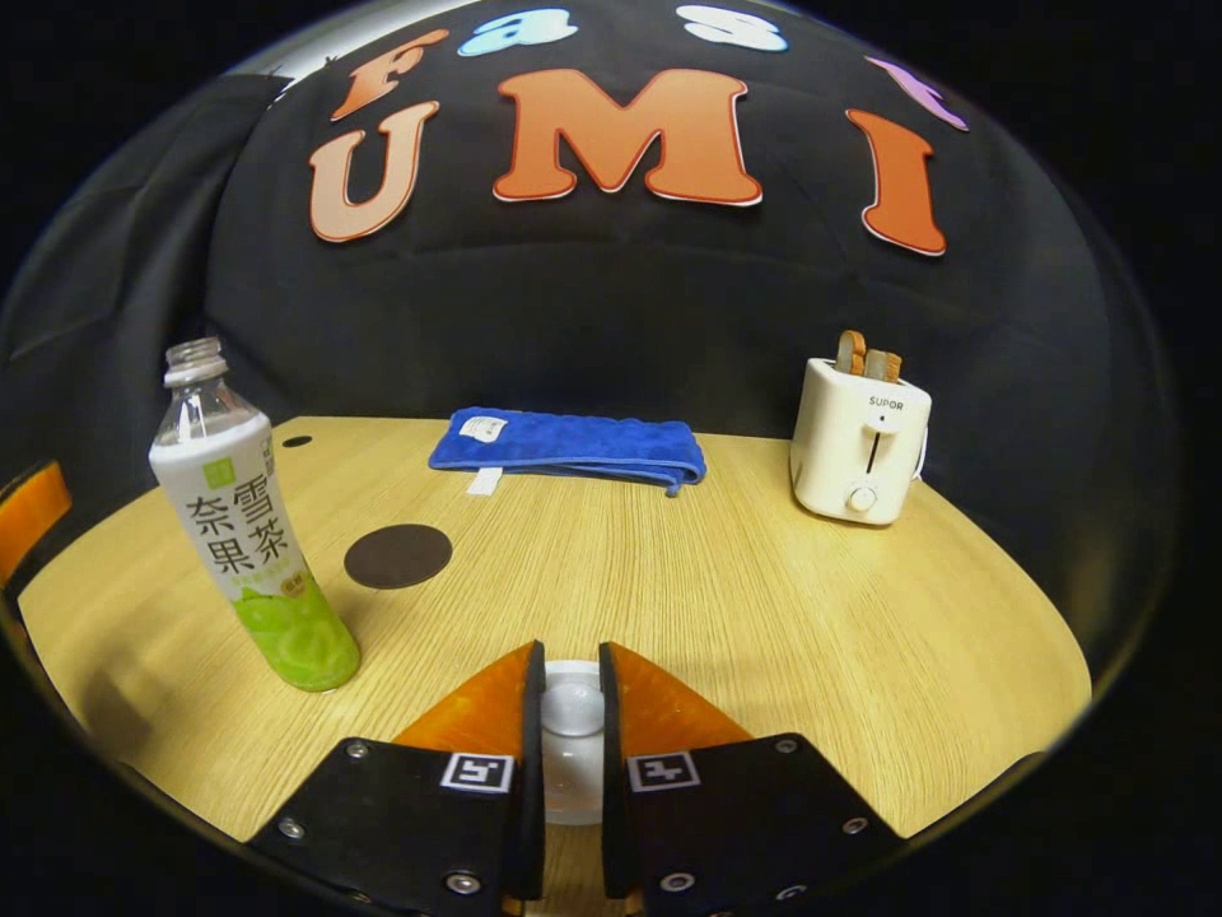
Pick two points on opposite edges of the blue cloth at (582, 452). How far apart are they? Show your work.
Actual span ≈ 35.5 cm
Edges: (433, 451), (703, 453)
Apparent span = √((703 - 433)² + (453 - 451)²) = 270 px
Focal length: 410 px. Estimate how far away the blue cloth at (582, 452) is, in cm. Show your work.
Depth = focal length × actual span / apparent span = 410 × 35.5 / 270 = 53.9 cm
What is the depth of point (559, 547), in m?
0.35
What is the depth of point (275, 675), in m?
0.17
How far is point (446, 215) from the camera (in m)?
0.50
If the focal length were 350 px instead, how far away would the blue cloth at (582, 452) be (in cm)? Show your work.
Depth = focal length × actual span / apparent span = 350 × 35.5 / 270 = 46.0 cm
